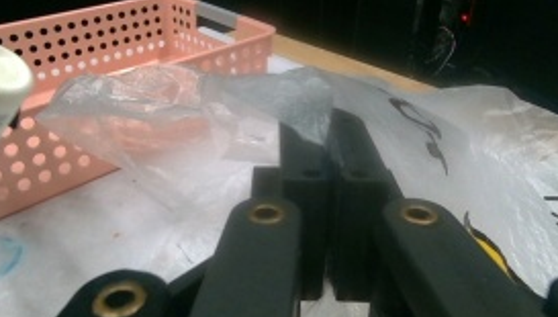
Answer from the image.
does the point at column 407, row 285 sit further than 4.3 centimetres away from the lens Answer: Yes.
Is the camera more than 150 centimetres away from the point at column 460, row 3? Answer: Yes.
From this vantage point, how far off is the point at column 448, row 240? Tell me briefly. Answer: Approximately 6.7 centimetres.
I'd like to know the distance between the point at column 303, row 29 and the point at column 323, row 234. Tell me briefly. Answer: 149.9 centimetres or so.
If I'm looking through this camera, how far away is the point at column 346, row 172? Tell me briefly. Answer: 8.3 centimetres from the camera.
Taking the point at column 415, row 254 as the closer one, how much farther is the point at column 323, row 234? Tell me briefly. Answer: by 2.2 centimetres
